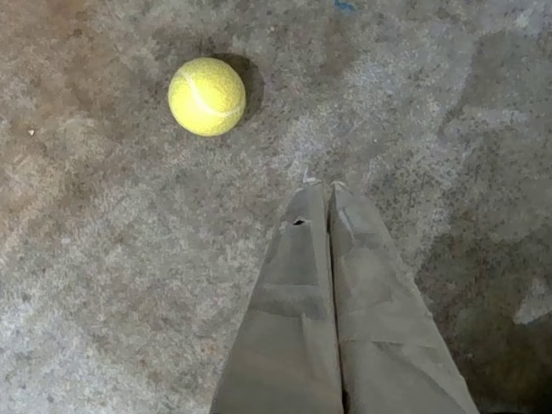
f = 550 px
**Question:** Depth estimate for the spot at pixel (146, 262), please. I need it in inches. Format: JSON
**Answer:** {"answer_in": 21.1}

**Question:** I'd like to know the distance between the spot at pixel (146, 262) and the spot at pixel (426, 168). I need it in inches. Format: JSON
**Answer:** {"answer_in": 11.3}

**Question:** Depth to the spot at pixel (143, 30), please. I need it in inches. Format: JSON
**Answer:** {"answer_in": 19.9}

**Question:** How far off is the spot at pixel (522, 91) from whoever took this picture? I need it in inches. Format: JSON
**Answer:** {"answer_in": 20.1}

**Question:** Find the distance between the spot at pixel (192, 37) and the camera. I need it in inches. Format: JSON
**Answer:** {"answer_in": 19.9}

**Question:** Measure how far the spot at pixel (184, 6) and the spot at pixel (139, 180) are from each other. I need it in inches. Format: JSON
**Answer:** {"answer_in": 6.5}

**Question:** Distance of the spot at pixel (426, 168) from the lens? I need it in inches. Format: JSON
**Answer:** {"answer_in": 20.5}

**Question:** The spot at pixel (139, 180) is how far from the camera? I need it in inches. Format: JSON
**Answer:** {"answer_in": 20.7}

